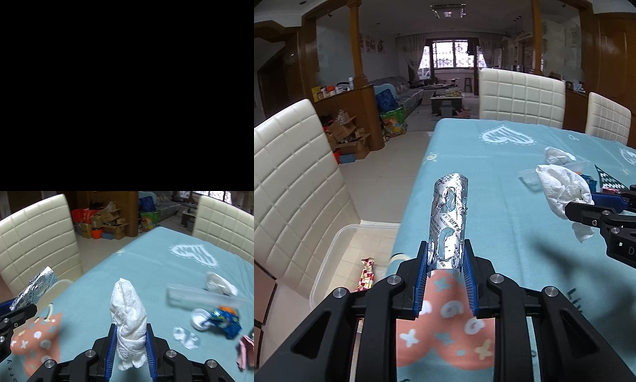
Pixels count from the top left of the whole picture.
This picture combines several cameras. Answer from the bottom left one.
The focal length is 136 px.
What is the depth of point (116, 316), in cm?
11.8
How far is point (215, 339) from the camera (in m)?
0.193
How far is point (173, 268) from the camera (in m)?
0.324
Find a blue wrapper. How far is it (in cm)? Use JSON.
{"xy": [227, 320], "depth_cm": 17.7}
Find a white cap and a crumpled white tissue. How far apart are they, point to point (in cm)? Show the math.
White cap: pixel (198, 321), depth ≈ 21.3 cm
Crumpled white tissue: pixel (128, 319), depth ≈ 10.4 cm
Gap across the image ≈ 12.2 cm
Depth gap = 21.3 - 10.4 = 10.9 cm
Total distance = √(gap across the image² + depth gap²) = √(12.2² + 10.9²) = 16.4 cm
